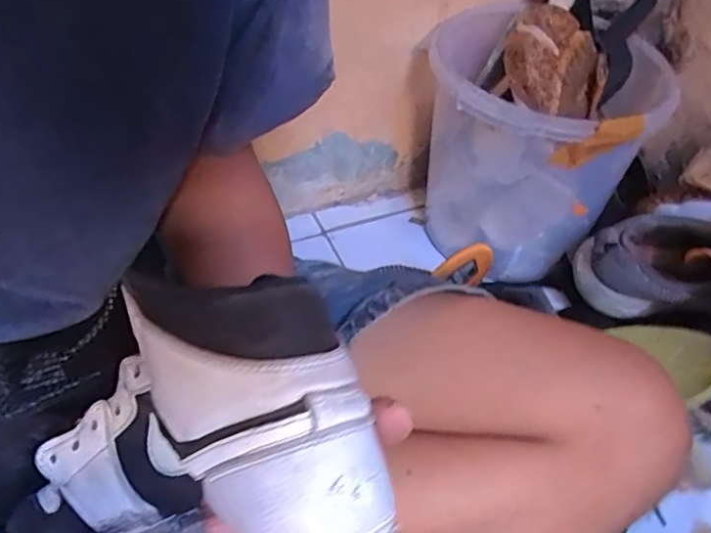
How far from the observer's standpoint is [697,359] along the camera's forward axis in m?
0.401

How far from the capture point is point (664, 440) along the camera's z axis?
300mm

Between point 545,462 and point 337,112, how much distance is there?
0.470 metres

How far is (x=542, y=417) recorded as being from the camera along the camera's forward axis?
0.324 m

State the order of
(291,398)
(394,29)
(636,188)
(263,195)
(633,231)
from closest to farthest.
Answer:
(291,398) < (263,195) < (633,231) < (394,29) < (636,188)

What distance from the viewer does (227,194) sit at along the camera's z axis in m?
0.405

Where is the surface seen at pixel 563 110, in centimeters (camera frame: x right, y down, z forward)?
(19.0, -14.1, 50.8)

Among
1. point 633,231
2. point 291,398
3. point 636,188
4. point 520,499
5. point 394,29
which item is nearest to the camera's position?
point 291,398

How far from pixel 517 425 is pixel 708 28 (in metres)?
0.568

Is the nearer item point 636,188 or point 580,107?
point 580,107

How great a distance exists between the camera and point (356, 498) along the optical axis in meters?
0.191

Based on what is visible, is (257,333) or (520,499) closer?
(257,333)

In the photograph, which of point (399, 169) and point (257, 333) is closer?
point (257, 333)

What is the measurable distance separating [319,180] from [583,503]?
0.512 metres

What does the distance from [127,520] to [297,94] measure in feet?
0.951

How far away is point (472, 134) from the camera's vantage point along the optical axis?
0.593m

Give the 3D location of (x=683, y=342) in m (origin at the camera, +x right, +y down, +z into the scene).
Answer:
(0.254, 0.059, 0.416)

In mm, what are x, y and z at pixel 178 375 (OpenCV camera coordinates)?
(-66, 41, 213)

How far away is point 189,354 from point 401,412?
0.268 feet

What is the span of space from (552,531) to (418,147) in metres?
0.532

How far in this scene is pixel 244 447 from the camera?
0.194 m

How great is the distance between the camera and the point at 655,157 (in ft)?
2.487

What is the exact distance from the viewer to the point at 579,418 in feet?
1.030
